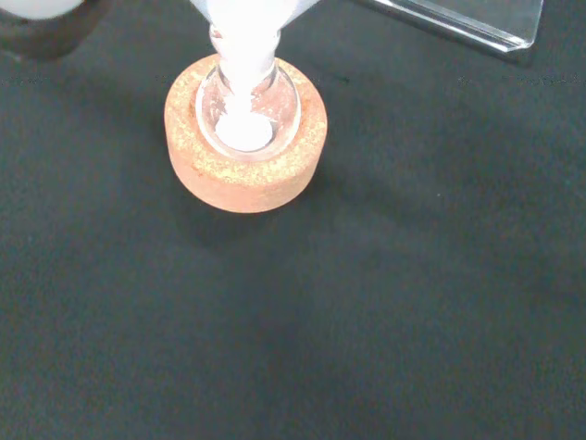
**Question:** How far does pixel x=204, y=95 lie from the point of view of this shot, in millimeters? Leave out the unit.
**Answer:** 266

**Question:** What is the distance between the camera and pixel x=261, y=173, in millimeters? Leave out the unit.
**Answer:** 265

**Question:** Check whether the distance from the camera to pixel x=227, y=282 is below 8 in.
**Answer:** nope

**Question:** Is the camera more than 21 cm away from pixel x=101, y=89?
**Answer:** yep

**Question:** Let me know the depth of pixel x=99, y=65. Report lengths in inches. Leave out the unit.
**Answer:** 12.2

